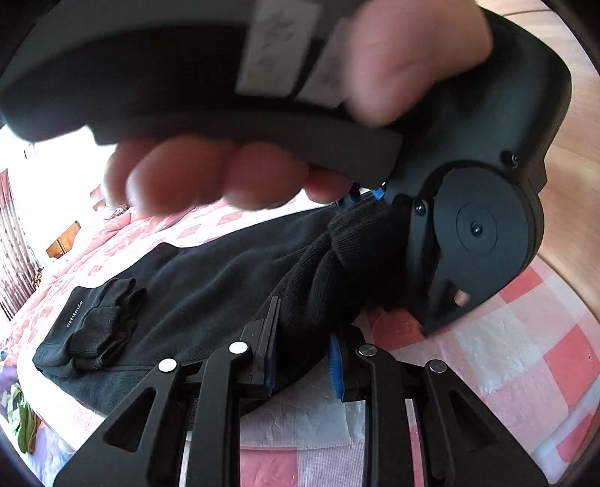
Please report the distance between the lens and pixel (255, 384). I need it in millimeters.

66 mm

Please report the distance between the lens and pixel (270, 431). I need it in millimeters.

118 mm

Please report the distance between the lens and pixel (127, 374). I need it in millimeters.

159 mm

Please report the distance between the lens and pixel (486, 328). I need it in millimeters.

129 mm

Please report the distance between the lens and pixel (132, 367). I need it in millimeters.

166 mm

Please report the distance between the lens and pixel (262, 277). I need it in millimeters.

220 mm

